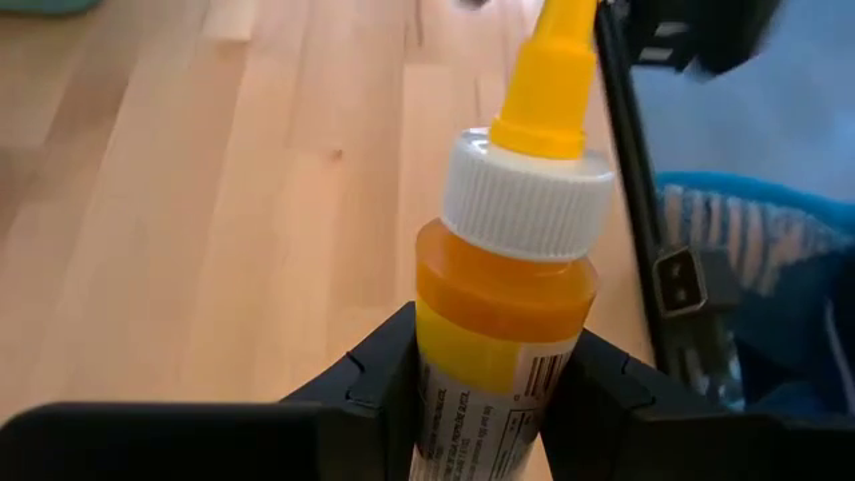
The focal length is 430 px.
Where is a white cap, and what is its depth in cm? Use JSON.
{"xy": [524, 202], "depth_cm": 6.4}
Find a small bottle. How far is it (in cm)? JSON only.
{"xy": [505, 275], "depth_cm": 6.9}
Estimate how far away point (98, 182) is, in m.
0.332
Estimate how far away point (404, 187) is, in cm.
35.0
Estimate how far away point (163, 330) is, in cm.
29.5
